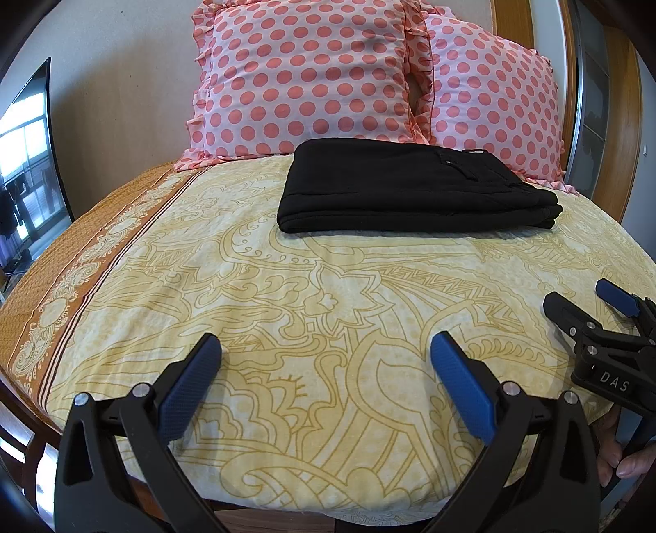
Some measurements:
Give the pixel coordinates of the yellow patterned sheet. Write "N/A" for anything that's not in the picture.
(287, 295)
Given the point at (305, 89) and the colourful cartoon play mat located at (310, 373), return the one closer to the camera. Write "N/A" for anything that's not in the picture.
N/A
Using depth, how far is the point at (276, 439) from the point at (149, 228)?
25.2 cm
